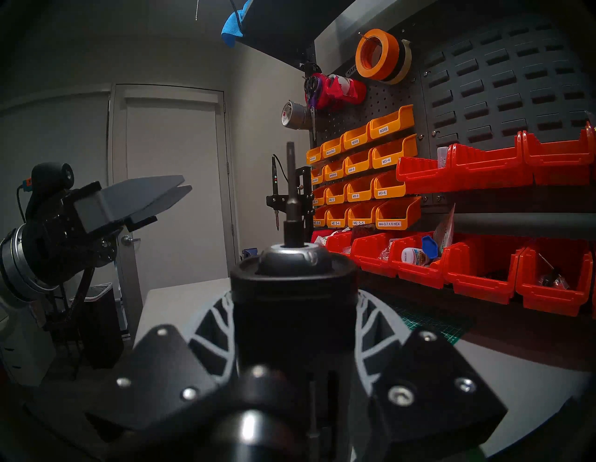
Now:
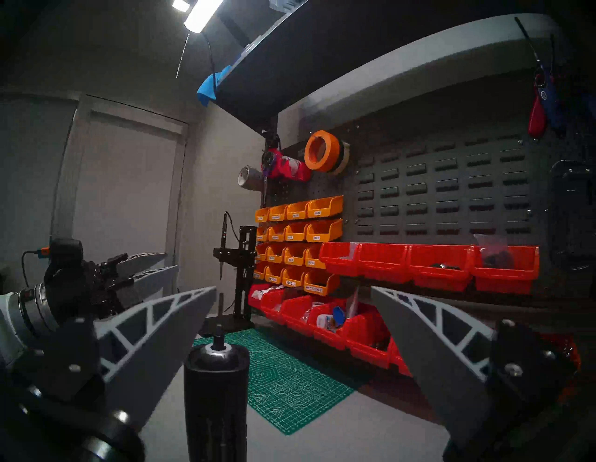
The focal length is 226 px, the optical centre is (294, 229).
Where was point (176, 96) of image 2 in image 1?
[205, 66]
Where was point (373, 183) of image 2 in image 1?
[448, 82]
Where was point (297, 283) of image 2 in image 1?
[367, 222]
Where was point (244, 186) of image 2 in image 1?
[289, 126]
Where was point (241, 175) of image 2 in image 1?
[284, 115]
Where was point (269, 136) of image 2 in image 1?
[308, 68]
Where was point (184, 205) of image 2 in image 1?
[233, 174]
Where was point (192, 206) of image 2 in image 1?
[241, 173]
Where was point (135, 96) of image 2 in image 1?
[165, 75]
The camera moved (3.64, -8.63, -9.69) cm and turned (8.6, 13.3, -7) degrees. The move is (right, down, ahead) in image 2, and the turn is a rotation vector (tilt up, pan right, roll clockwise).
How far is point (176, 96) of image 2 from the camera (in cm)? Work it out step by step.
In image 1: (205, 66)
Lens distortion: too large to triangulate
Depth by eye ~ 218.4 cm
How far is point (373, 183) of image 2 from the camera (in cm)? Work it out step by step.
In image 1: (448, 82)
Lens distortion: too large to triangulate
Depth by eye ~ 64.1 cm
